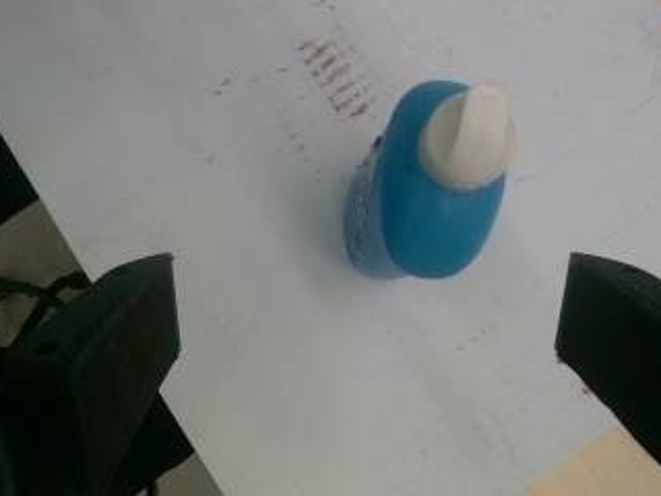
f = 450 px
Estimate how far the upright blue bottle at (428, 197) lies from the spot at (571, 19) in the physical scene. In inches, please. 11
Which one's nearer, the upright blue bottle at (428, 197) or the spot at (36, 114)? upright blue bottle at (428, 197)
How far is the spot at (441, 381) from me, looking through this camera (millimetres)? 351
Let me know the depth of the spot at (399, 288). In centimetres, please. 35
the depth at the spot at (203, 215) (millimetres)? 349
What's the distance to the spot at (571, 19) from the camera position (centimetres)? 35
